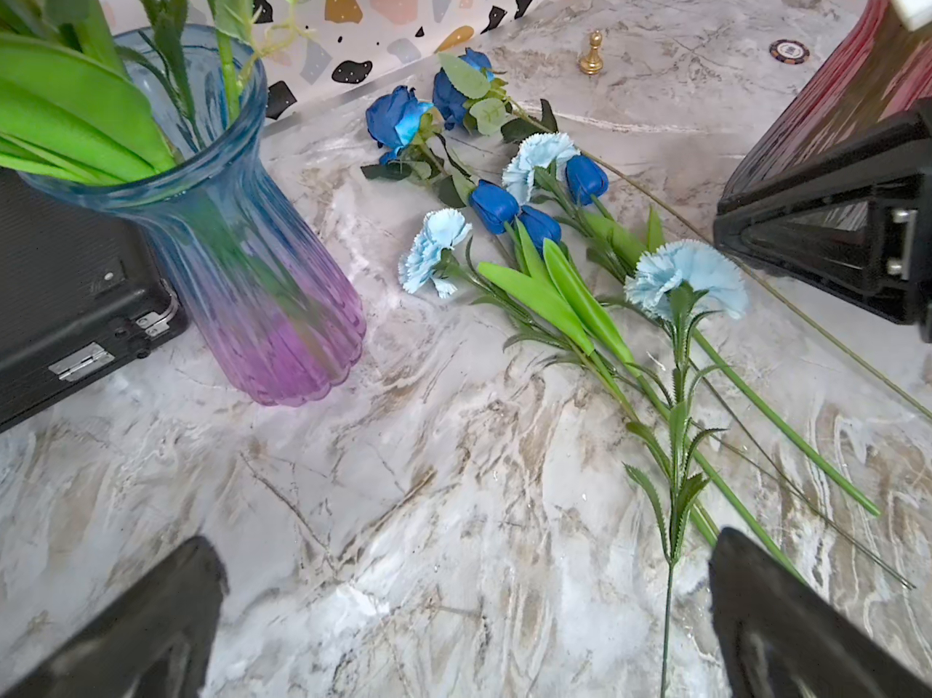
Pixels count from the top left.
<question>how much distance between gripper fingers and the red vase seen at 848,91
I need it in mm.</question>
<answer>Roughly 349 mm.</answer>
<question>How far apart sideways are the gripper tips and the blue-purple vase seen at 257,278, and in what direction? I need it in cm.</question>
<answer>10.8 cm to the left.</answer>
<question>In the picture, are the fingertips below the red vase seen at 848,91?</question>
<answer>Yes.</answer>
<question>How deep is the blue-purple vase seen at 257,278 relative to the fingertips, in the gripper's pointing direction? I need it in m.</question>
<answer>Roughly 0.168 m.</answer>
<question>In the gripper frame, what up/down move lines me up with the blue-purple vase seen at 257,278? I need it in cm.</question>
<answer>2.8 cm down.</answer>
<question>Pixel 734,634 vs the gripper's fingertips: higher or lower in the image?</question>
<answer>Lower.</answer>
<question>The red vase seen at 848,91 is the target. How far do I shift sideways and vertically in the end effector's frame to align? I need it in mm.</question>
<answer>236 mm to the right; 49 mm up.</answer>
